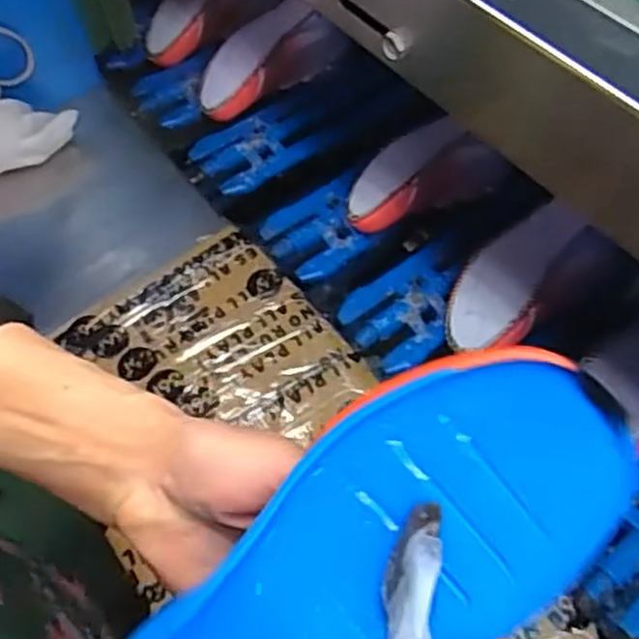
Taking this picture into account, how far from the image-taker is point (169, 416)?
34.1cm

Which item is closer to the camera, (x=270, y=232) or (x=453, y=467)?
(x=453, y=467)

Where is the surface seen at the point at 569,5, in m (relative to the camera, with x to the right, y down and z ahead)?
(0.111, -0.139, 0.315)

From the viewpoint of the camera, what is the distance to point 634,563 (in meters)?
0.584

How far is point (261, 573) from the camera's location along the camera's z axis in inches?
11.54

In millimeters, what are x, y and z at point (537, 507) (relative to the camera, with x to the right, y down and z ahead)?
(79, 67, 277)

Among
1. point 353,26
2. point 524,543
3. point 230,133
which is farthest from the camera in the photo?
point 230,133

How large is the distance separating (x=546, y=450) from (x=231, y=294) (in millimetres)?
463

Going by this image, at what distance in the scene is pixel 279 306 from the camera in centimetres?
68.9

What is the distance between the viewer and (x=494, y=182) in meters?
0.744

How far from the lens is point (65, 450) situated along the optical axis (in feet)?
1.116

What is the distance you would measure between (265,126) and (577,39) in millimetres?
592

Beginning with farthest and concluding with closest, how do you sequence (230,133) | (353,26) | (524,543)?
(230,133) → (353,26) → (524,543)

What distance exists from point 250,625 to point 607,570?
38.6 centimetres

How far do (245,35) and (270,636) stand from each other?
2.447ft

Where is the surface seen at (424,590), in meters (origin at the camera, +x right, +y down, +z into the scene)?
(0.036, 0.091, 0.262)

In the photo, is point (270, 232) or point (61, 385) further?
point (270, 232)

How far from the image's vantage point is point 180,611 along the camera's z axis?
0.298 m

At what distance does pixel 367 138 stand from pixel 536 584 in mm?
621

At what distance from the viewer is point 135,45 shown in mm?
920

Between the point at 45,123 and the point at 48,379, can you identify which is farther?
the point at 45,123

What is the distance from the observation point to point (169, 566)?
0.332 meters

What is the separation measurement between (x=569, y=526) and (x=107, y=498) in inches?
7.49
